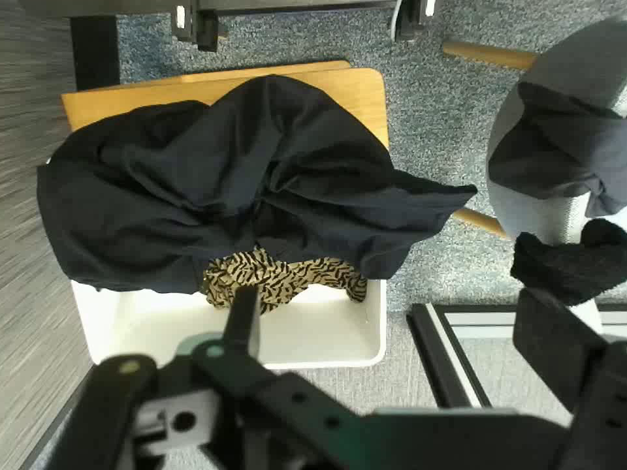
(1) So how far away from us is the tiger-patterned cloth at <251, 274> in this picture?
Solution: 67.1 centimetres
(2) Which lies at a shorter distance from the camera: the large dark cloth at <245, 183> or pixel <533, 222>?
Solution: the large dark cloth at <245, 183>
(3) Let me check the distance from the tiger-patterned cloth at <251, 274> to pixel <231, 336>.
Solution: 55.1 centimetres
